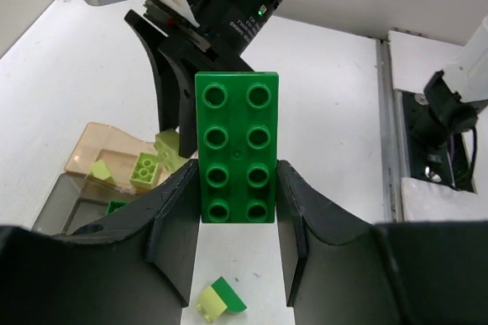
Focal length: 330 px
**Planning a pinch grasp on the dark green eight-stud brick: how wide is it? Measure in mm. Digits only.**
30

